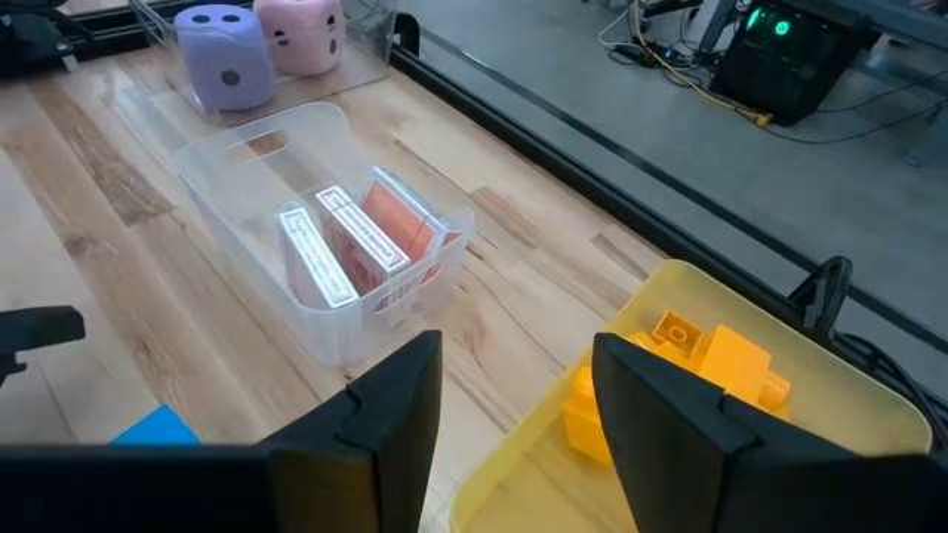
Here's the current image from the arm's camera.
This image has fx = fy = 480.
From the tips of the fingers, how far forward along the approach axis is the yellow bin at (538, 489)? Answer in m. Tell me briefly. Answer: 0.140m.
Sideways distance, fingertips to the yellow bin at (538, 489)? Answer in m. Tell me briefly. Answer: Roughly 0.030m right.
